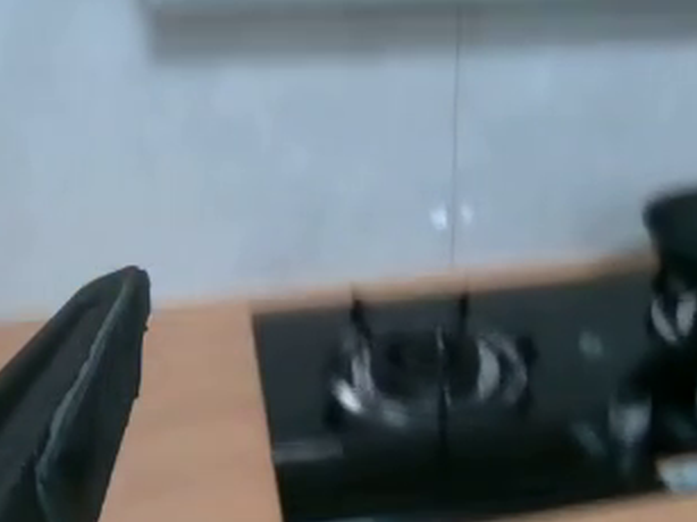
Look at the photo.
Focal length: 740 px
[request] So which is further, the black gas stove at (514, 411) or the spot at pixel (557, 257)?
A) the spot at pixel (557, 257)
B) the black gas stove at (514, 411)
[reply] A)
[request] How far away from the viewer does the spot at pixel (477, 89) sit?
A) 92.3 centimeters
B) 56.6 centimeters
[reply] A)
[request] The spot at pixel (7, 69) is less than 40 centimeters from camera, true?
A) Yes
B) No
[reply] B)
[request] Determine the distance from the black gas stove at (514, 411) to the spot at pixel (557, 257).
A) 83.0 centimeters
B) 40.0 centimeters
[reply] B)
